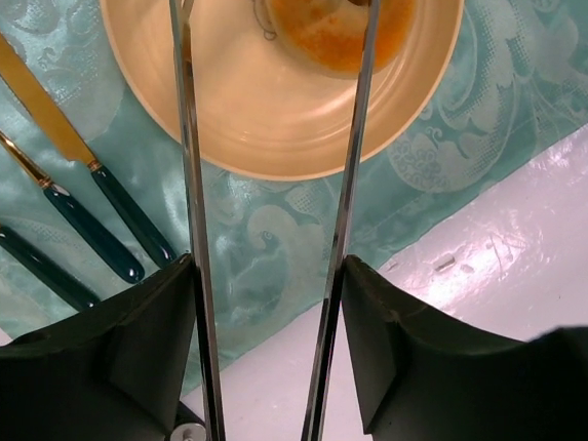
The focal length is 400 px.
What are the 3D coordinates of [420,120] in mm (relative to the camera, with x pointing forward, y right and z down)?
(274, 86, -68)

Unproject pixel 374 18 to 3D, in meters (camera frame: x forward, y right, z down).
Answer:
(0.210, 0.042, -0.106)

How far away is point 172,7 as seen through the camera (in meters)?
0.216

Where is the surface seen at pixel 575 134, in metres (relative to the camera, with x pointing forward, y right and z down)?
(0.307, 0.213, -0.065)

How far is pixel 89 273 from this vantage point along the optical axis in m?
0.264

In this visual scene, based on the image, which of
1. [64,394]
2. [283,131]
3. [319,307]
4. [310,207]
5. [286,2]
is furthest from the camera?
[319,307]

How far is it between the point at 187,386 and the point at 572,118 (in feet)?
1.152

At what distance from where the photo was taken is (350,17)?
0.682 feet

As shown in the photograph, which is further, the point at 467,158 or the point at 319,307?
the point at 319,307

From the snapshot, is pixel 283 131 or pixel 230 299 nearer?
pixel 283 131

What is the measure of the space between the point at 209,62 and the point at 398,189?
152 mm

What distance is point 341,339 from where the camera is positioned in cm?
32.8

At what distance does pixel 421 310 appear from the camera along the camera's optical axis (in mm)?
90

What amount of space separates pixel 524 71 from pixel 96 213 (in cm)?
30.2

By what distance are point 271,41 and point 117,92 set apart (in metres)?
0.095

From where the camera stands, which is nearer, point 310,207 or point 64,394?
point 64,394

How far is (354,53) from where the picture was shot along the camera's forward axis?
0.214 m

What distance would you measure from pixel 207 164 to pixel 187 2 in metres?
0.093

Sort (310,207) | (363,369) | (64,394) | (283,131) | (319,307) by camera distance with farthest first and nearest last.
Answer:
(319,307) > (310,207) > (283,131) > (363,369) > (64,394)

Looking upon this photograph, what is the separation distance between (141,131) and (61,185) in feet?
0.197

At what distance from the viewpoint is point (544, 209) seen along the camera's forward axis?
1.066ft

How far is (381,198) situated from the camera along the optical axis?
0.939 ft

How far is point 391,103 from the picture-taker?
25.3 centimetres
